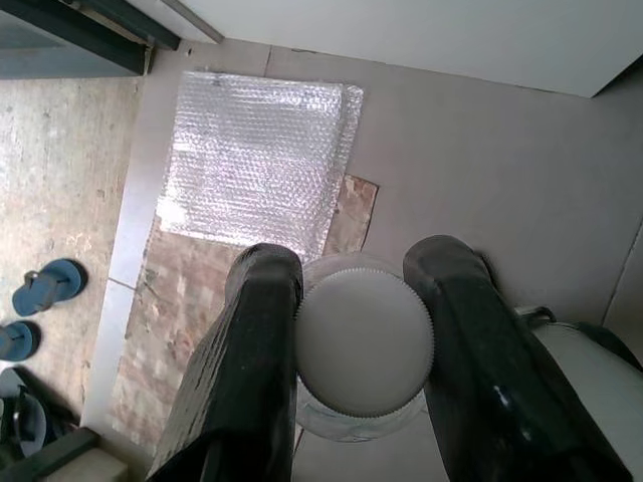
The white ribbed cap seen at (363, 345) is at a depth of 7.4 cm.
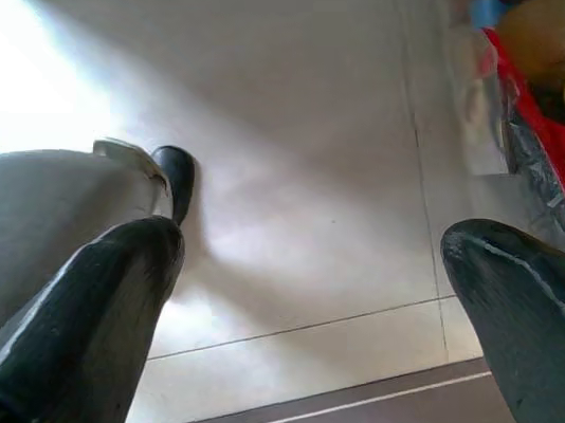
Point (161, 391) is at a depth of 68.2 cm.
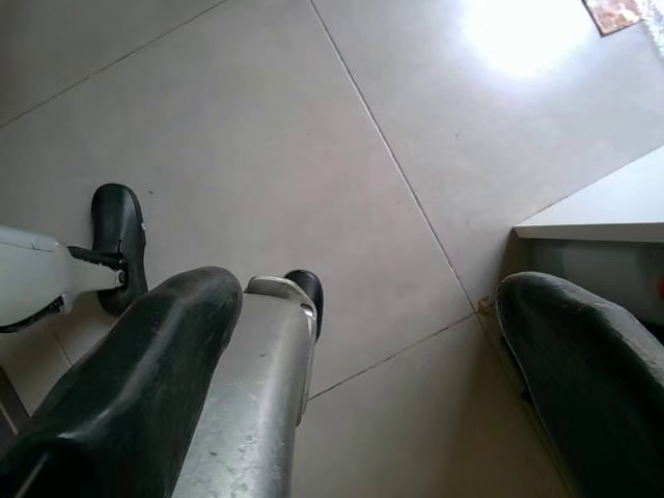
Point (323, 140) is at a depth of 61.3 cm.
